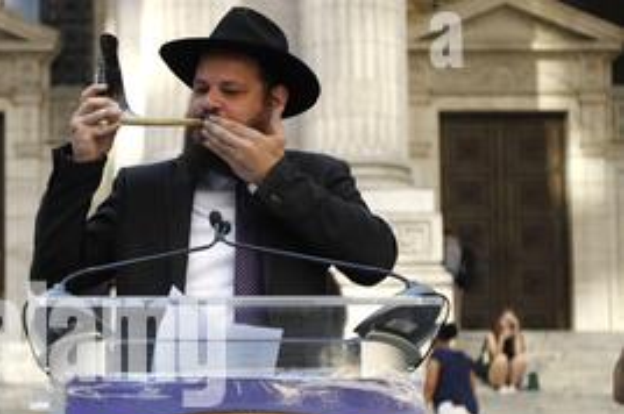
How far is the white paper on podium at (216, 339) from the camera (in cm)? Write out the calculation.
Edge pixels: (156, 333), (282, 333)
Actual span across the view ≈ 24.6 cm
Span in the image = 282 − 156 = 126 px
Focal length ≈ 1820 px
Distance from the camera = focal length × actual span / span in the image = 1820 × 24.6 / 126 = 355.3 cm
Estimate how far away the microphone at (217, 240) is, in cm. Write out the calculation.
Edge pixels: (47, 292), (237, 241)
Actual span across the view ≈ 41.7 cm
Span in the image = √((237 − 47)² + (292 − 241)²) = 197 px
Distance from the camera = focal length × actual span / span in the image = 1820 × 41.7 / 197 = 385.2 cm
